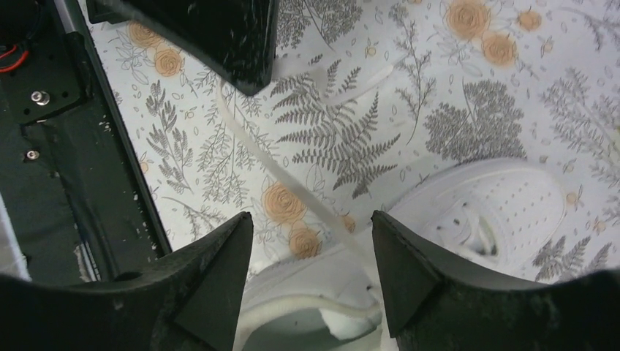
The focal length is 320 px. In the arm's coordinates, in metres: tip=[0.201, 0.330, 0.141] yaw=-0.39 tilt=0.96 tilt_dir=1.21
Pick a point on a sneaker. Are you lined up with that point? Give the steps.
Sneaker: at (485, 208)
Going straight down, the gripper lands at: (321, 212)
Error right in the picture: about 0.112 m
Error up in the picture: about 0.003 m
Picture right, in the arm's axes = (cos(yaw), sin(yaw)) = (cos(-0.39), sin(-0.39)) = (0.925, -0.380)
Picture up, in the arm's axes = (-sin(yaw), cos(yaw)) = (0.380, 0.925)
Move = error right * picture right + error up * picture up = 0.112 * (0.925, -0.380) + 0.003 * (0.380, 0.925) = (0.105, -0.040) m
New position = tip + move = (0.201, 0.330) + (0.105, -0.040) = (0.306, 0.290) m
Length of the move = sqrt(0.105^2 + (-0.040)^2) = 0.112 m
Lined up (within 0.02 m)? 0.112 >= 0.02, so no
